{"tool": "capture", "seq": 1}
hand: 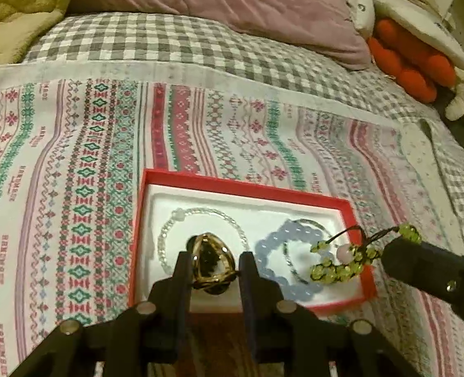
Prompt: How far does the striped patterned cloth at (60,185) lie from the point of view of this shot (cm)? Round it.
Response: roughly 18 cm

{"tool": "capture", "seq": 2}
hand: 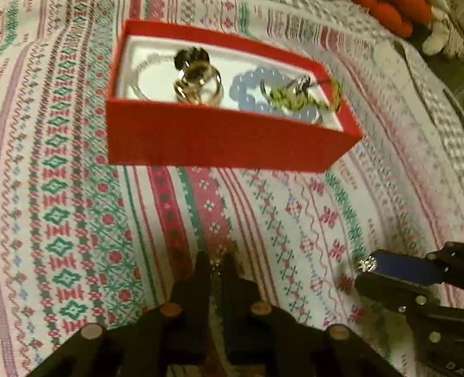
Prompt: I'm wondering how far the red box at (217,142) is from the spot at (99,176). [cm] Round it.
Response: roughly 8 cm

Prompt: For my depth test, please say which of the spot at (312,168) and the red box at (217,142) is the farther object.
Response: the spot at (312,168)

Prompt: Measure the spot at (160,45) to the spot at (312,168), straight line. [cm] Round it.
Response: roughly 16 cm

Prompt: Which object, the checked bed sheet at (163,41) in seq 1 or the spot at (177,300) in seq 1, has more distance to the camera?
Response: the checked bed sheet at (163,41) in seq 1

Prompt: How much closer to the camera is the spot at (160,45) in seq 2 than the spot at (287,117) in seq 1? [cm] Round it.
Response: 17 cm

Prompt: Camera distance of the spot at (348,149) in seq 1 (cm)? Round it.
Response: roughly 37 cm

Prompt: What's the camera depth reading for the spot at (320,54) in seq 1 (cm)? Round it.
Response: roughly 58 cm

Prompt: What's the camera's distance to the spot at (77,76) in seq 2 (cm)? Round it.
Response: roughly 17 cm

